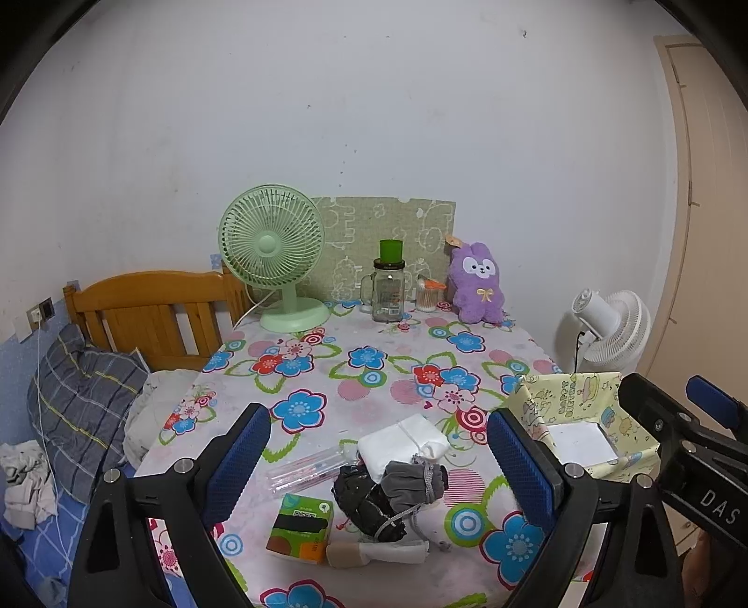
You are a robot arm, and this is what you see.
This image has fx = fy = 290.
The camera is 12 in above the table.
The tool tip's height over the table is 8 in.
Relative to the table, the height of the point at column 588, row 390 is 3 in.
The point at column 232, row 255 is 7 in above the table.
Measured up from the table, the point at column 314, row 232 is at 9 in.
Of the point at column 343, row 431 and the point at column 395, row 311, the point at column 343, row 431 is lower.
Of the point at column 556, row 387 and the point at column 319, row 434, the point at column 319, row 434 is lower.
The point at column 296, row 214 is 10 in above the table.
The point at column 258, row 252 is 8 in above the table.
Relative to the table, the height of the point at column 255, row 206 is 11 in.
